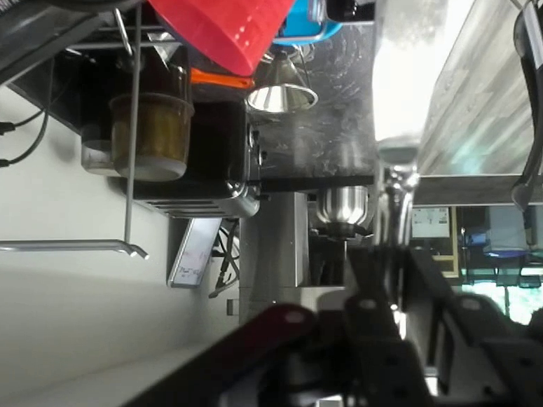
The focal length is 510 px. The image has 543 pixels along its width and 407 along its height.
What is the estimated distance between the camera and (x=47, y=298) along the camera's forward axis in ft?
2.532

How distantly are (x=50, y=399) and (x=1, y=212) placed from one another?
254 millimetres

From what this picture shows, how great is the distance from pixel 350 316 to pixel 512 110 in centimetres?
364.2

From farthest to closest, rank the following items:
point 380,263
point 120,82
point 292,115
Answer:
point 292,115, point 120,82, point 380,263

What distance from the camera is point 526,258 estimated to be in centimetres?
501.3

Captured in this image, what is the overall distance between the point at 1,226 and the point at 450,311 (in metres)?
0.669

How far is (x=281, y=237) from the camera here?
162.9cm

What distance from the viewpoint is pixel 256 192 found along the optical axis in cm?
111.5

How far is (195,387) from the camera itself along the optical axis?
0.312 ft

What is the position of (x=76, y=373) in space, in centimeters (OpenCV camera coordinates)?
(-31.7, 27.8, 84.9)

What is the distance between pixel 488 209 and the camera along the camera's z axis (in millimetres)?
5238

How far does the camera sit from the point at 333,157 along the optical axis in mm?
1407

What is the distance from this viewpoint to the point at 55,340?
0.791m

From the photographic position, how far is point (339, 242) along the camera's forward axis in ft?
5.642

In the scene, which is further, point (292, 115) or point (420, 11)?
point (292, 115)

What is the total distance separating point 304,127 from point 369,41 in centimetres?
40.5

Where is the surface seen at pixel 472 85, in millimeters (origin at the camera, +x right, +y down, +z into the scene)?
(1183, -693, 2986)

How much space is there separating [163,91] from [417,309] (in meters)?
0.611

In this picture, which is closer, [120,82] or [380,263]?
[380,263]

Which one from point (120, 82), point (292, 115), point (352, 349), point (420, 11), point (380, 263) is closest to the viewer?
point (352, 349)

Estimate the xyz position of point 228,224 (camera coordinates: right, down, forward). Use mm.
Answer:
(-136, 68, 1668)

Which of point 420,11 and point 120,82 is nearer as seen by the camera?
point 420,11

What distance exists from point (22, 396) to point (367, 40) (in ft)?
2.281
